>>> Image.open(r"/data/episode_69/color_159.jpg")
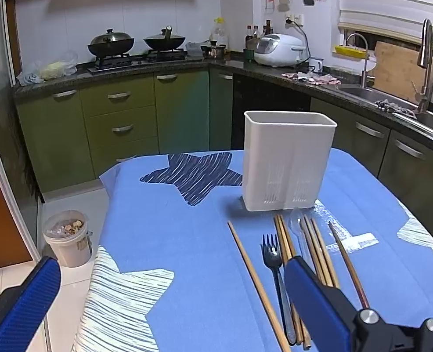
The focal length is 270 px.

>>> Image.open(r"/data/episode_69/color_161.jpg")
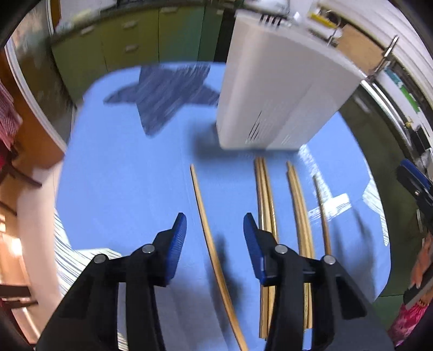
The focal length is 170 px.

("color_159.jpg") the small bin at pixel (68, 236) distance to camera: 113.7 centimeters
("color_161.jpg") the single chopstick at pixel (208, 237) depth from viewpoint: 16.3 centimeters
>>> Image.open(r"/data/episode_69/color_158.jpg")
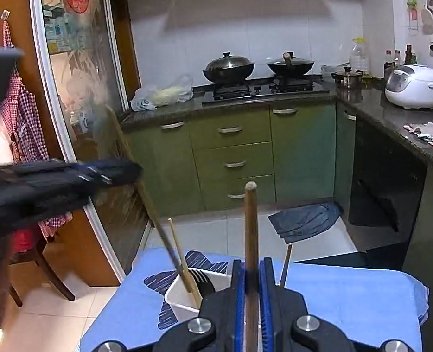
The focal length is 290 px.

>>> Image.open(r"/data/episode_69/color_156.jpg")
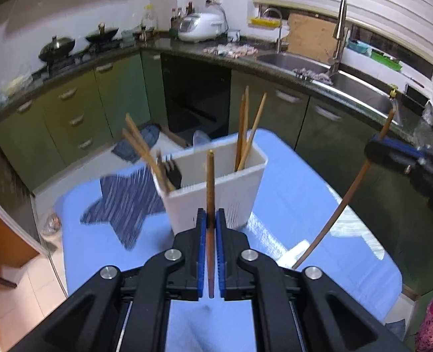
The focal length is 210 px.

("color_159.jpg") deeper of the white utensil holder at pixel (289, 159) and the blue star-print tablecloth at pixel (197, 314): the white utensil holder
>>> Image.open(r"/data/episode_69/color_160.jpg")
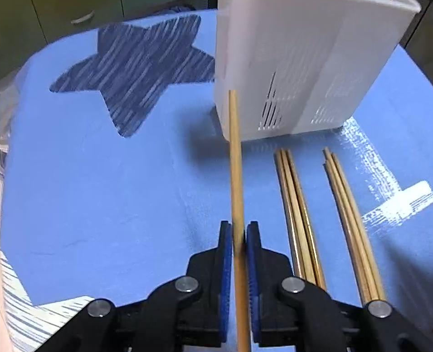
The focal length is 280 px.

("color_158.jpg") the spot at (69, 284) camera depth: 158.3 centimeters
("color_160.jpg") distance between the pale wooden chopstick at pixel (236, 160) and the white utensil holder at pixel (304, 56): 9.1 centimeters
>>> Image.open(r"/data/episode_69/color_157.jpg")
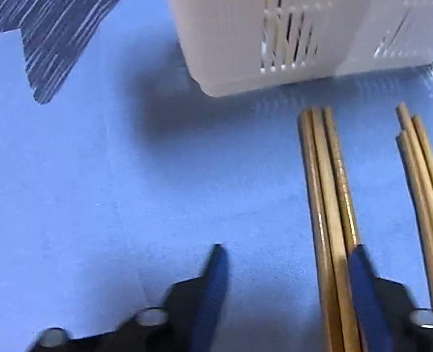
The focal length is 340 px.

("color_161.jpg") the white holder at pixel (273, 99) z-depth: 13.7 centimeters
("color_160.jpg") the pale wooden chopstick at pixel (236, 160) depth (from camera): 14.2 centimeters
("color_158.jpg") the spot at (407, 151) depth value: 85.3 centimeters
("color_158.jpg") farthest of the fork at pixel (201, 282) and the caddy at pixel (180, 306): the fork
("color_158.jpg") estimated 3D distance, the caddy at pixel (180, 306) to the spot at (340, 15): 221.2 centimeters
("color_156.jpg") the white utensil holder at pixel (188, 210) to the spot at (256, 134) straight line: 38.7 centimeters
